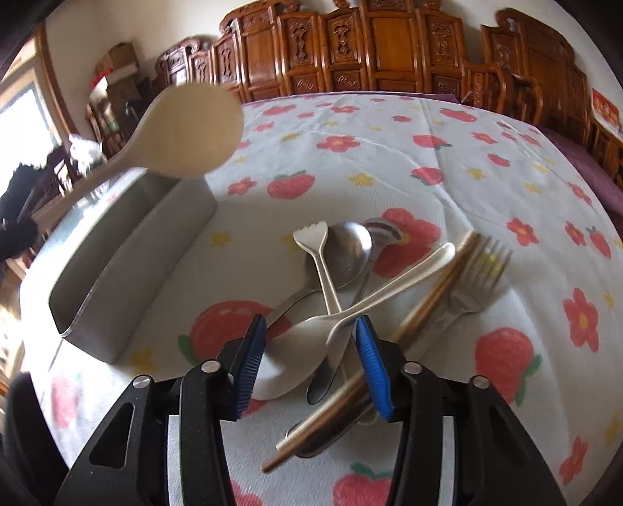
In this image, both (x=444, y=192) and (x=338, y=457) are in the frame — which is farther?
(x=444, y=192)

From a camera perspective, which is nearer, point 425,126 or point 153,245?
point 153,245

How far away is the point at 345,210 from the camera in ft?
0.648

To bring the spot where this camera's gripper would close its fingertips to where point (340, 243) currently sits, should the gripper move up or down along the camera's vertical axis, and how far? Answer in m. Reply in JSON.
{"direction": "up", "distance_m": 0.049}

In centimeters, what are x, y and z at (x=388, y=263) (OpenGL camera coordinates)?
(5.3, 0.0, -15.7)

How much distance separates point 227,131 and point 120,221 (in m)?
0.224

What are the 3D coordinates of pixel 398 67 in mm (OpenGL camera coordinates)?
(412, 905, -777)

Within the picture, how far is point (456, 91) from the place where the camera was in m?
0.735

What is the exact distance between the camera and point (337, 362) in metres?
0.114

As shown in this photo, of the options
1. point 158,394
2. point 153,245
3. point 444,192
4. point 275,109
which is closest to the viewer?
point 158,394

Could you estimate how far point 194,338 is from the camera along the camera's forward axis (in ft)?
0.475

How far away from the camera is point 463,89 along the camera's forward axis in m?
0.692

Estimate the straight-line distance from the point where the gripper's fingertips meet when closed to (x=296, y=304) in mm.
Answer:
25

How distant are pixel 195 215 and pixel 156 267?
6.3 centimetres

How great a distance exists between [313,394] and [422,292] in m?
0.088

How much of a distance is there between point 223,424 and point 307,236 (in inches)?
5.09

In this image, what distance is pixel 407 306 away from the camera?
0.440ft

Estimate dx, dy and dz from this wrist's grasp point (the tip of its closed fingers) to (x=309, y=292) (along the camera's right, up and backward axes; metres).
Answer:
(-0.001, 0.018, -0.024)

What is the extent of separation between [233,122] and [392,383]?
0.434ft

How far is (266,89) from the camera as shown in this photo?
1.067 meters

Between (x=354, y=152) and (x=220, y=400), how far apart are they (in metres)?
0.277

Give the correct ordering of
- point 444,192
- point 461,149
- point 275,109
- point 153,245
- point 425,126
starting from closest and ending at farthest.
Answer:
point 153,245 < point 444,192 < point 461,149 < point 425,126 < point 275,109

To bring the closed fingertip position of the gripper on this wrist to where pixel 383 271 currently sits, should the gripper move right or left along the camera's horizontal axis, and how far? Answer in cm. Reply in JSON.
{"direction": "right", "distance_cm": 4.7}

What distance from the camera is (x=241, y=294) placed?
0.532 feet

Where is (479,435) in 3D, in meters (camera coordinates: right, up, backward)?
(0.046, -0.047, -0.040)

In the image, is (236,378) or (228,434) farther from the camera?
(228,434)

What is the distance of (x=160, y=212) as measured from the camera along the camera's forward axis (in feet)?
0.544
